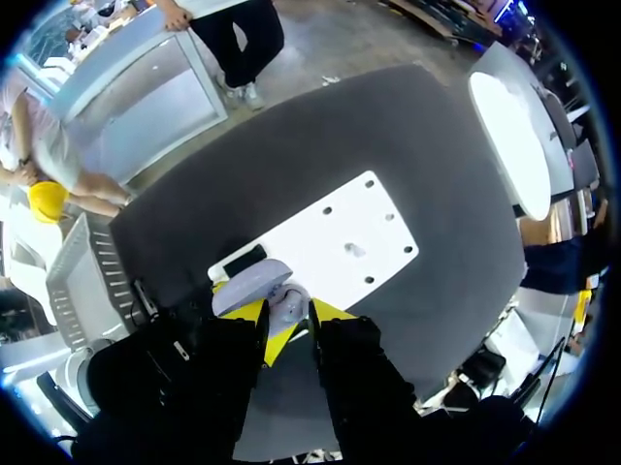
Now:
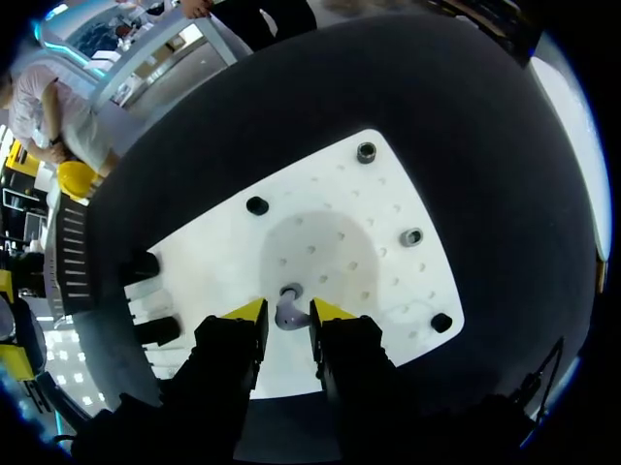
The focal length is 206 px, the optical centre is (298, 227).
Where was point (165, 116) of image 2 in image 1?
[215, 145]
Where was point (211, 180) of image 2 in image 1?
[289, 199]
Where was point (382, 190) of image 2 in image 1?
[377, 200]
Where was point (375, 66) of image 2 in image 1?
[365, 128]
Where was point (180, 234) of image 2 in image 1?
[277, 232]
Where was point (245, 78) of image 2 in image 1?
[288, 128]
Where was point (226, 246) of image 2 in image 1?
[313, 233]
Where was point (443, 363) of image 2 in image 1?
[414, 271]
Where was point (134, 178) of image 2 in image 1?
[197, 197]
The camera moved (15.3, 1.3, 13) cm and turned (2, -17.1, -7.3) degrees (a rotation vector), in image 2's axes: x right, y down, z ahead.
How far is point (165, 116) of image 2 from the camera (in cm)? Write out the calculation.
Same point in image 1: (215, 145)
Lens distortion: too large to triangulate
Depth by eye: about 20.3 cm
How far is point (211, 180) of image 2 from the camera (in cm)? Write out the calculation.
Same point in image 1: (289, 199)
Lens distortion: too large to triangulate
Depth by eye: about 16.0 cm
